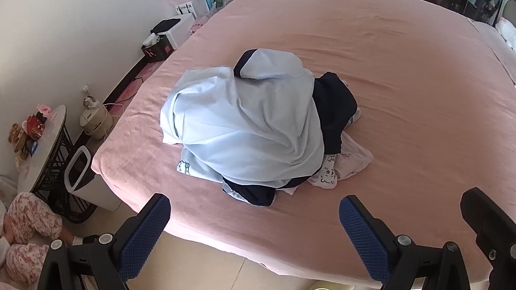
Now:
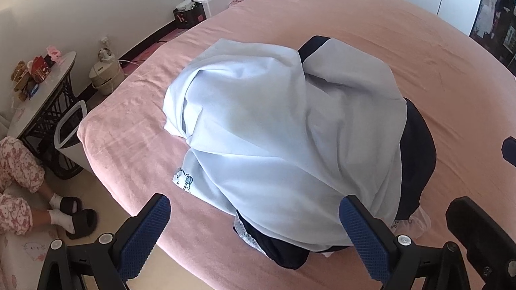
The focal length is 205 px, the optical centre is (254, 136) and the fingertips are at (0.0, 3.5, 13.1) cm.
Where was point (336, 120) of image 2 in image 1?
[258, 100]
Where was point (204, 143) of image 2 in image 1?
[191, 136]
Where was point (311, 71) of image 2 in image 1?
[246, 76]
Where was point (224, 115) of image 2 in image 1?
[197, 114]
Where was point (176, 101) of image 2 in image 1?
[168, 117]
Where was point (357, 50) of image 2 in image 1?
[277, 51]
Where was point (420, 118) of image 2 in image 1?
[339, 82]
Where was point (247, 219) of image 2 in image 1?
[228, 178]
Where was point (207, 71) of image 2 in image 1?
[182, 93]
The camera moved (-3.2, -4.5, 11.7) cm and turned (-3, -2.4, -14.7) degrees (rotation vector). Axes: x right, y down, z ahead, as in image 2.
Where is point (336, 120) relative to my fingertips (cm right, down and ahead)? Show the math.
Same point in image 1: (258, 100)
Lens distortion: small
Corrected for the turn = (258, 100) rotated by (3, 2.4, 14.7) degrees = (277, 92)
Disparity in x = 277 - 336 = -59 px
Pixels from centre = 277 - 254 = 23 px
Depth = (focal length · move right - pixels from centre · move ahead) / disparity = (205 · (-3.2) - 23 · 11.7) / (-59) = (-656 - 269.1) / (-59) = -925.1 / (-59) = 15.7 cm
Right of the camera ≈ 6.7 cm
Down from the camera ≈ -1.3 cm
From the fingertips = (right, down, depth) - fingertips = (6.7, -1.3, 15.7) - (0.0, 3.5, 13.1) = (6.7, -4.8, 2.6) cm
Between the fingers? no
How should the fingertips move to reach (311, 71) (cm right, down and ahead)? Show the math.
Same point in image 1: (246, 76)
Lens distortion: too large to triangulate
Estimated depth ≈ 19.9 cm
Right of the camera ≈ 5.9 cm
Down from the camera ≈ -6.6 cm
From the fingertips = (right, down, depth) - fingertips = (5.9, -6.6, 19.9) - (0.0, 3.5, 13.1) = (5.9, -10.1, 6.8) cm
Between the fingers? no
